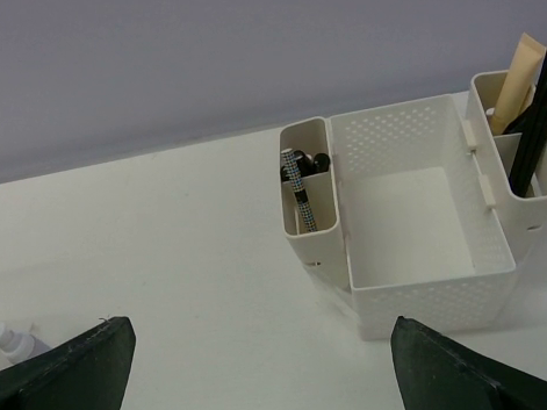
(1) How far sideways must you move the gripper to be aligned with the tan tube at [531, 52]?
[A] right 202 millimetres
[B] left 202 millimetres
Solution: A
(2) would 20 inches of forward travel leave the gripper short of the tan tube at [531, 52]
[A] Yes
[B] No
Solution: B
